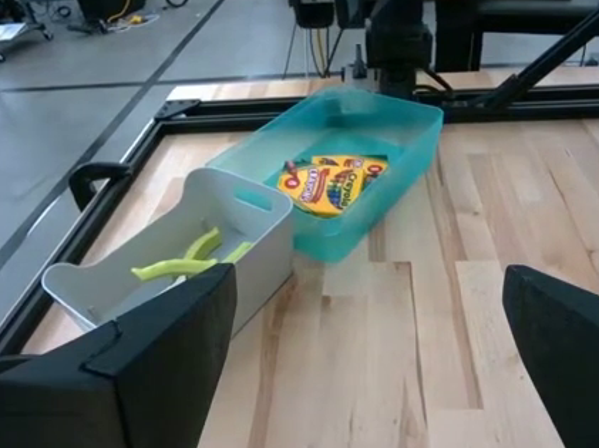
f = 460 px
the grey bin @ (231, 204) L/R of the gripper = left
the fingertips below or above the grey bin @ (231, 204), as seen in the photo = below
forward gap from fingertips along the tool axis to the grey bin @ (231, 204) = 15 in
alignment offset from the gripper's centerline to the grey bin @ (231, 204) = left 5 in; down 5 in
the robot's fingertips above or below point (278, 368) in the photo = above
